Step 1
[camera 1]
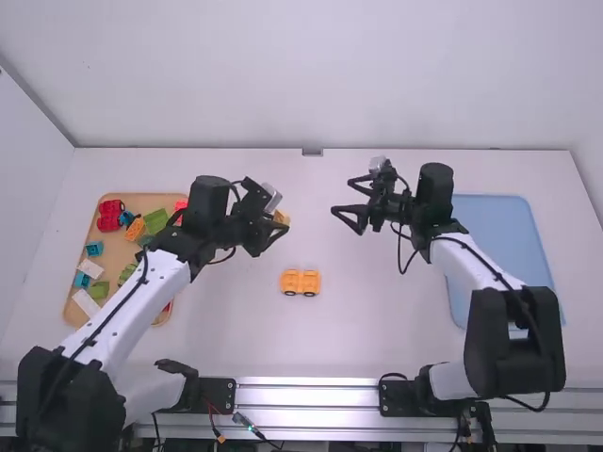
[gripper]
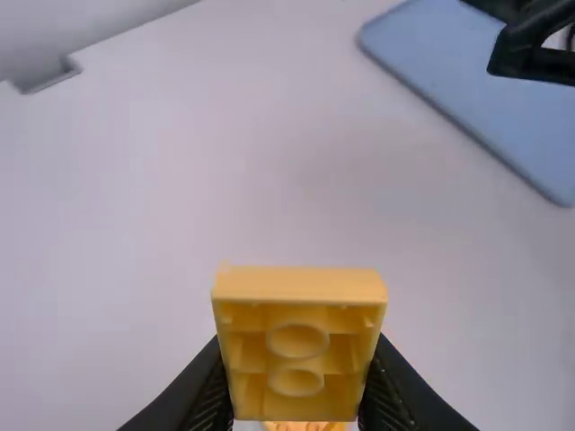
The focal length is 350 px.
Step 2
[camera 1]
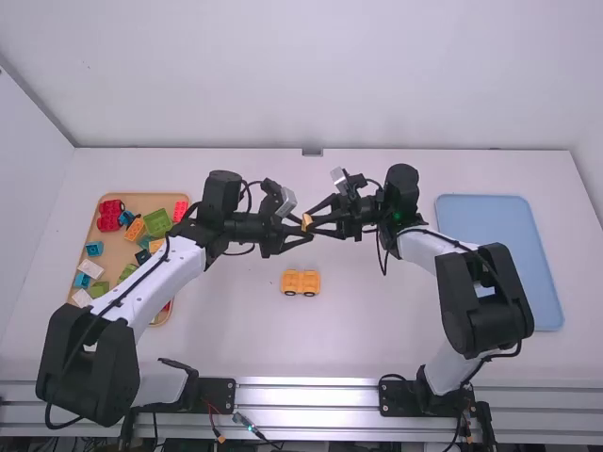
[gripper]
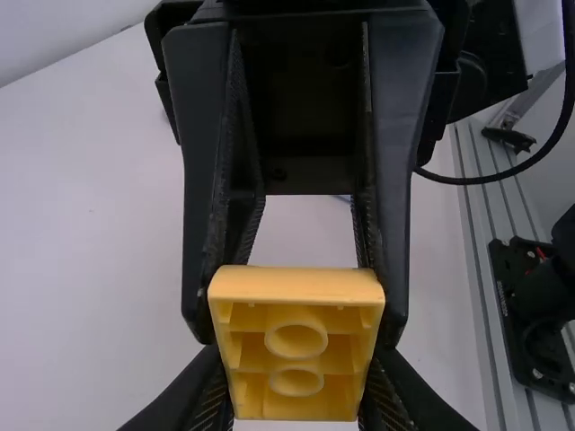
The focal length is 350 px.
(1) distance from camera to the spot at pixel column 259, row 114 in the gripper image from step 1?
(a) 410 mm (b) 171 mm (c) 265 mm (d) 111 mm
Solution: a
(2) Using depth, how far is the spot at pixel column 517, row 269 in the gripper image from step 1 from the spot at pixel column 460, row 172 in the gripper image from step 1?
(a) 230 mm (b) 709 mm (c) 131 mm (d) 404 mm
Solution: c
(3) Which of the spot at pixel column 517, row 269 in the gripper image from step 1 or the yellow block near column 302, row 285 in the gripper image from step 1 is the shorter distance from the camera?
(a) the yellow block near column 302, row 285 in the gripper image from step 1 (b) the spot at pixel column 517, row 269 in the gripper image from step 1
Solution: a
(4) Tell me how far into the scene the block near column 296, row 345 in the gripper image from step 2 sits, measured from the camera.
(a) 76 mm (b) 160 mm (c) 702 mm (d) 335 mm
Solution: a
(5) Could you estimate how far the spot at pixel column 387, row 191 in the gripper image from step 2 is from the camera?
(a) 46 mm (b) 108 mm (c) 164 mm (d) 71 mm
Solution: d
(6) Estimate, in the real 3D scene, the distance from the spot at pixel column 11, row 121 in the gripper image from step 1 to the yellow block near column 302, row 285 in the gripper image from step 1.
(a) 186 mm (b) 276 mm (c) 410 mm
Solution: c
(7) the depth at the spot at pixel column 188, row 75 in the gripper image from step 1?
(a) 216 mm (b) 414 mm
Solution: b
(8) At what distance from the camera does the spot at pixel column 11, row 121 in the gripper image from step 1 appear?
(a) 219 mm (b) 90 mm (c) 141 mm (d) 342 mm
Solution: d
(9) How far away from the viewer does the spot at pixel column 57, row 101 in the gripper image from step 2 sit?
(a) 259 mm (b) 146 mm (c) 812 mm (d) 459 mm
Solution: d
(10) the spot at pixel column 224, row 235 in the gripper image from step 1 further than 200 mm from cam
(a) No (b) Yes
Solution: b
